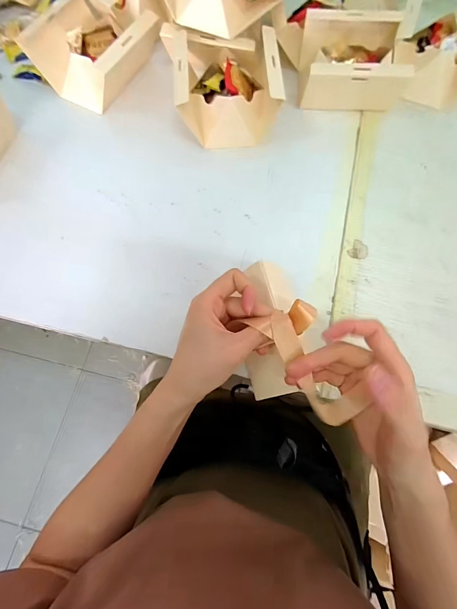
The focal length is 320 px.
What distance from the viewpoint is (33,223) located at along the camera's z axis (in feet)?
1.31

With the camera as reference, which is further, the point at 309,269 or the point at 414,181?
the point at 414,181

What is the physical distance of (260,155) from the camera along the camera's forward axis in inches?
17.36

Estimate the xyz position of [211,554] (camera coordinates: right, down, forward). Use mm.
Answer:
(-14, 202, 259)

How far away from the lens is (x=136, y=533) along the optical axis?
0.28 meters

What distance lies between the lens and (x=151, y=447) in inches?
11.49

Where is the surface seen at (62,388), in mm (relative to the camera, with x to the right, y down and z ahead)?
(-524, 265, 1013)

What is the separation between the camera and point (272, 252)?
1.299 ft

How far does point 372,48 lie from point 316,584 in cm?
61.9

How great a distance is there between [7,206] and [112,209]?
13.1 centimetres

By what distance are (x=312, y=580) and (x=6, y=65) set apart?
73.8 cm

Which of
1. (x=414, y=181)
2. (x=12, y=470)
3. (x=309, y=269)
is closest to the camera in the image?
(x=309, y=269)

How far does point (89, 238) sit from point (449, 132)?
50.8 centimetres

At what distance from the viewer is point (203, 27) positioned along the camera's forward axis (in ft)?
1.35

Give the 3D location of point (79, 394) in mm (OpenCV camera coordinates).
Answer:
(-474, 286, 1021)

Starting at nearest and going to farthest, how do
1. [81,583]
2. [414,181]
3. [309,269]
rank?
1. [81,583]
2. [309,269]
3. [414,181]

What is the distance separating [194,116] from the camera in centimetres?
42.8

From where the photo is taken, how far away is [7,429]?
979mm

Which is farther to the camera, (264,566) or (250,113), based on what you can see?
(250,113)

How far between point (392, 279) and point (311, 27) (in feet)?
1.21

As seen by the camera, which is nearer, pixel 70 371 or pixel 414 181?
pixel 414 181

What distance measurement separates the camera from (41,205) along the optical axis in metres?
0.41

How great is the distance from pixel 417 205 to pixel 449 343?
7.20 inches
